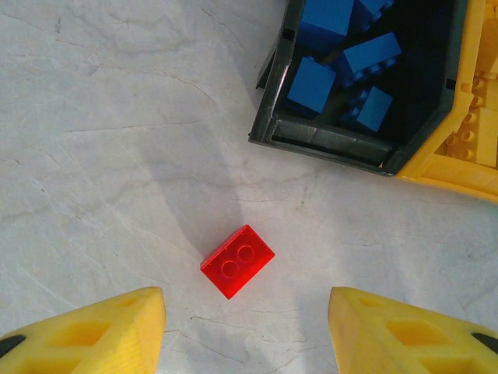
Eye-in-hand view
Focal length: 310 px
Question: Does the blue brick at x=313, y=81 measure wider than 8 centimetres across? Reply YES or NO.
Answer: NO.

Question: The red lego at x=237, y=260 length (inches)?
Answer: Estimated 1.8 inches.

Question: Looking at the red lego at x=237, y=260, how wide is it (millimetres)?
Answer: Just about 33 millimetres.

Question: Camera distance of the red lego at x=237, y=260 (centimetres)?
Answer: Somewhere near 22.5 centimetres.

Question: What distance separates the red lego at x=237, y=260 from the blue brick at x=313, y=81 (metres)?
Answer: About 0.154 metres apart.

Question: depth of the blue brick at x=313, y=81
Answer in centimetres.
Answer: That's 24.6 centimetres.

